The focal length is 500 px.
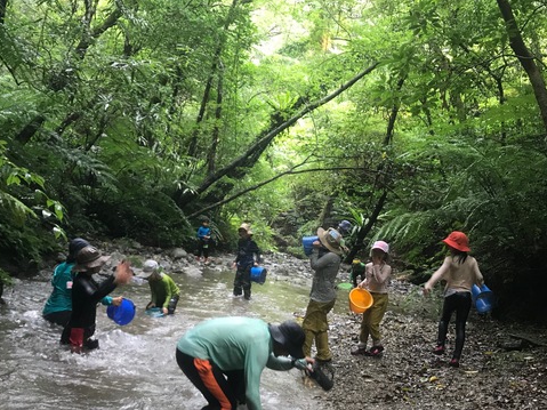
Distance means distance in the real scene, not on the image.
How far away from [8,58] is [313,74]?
9619 millimetres

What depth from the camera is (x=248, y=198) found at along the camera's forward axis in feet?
57.0

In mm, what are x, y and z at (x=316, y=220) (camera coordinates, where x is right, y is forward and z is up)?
(1961, 22356, -726)

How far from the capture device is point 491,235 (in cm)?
816

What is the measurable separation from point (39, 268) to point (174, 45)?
5.55 m

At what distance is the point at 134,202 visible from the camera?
14.1 meters

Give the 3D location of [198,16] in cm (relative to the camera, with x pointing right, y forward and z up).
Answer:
(-171, 1154, 429)

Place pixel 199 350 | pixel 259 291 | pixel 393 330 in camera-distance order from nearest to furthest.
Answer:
pixel 199 350 → pixel 393 330 → pixel 259 291

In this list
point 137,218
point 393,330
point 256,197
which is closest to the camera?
point 393,330

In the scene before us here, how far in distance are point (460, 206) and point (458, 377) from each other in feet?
10.2

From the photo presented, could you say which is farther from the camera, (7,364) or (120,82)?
(120,82)

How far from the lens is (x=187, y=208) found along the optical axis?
1633cm

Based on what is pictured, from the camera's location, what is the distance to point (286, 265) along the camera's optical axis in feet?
54.9

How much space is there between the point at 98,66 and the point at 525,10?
6590 mm

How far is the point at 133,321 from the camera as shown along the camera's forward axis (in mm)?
7791

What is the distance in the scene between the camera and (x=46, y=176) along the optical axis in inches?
408

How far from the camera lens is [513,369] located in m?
5.76

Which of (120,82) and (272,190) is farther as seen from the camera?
(272,190)

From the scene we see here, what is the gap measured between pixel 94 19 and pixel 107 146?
289 cm

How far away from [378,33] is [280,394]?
1036cm

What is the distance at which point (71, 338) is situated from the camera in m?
6.01

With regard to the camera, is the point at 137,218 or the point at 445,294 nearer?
the point at 445,294

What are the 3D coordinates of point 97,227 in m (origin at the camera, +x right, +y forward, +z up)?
(-4.64, 13.37, -0.61)
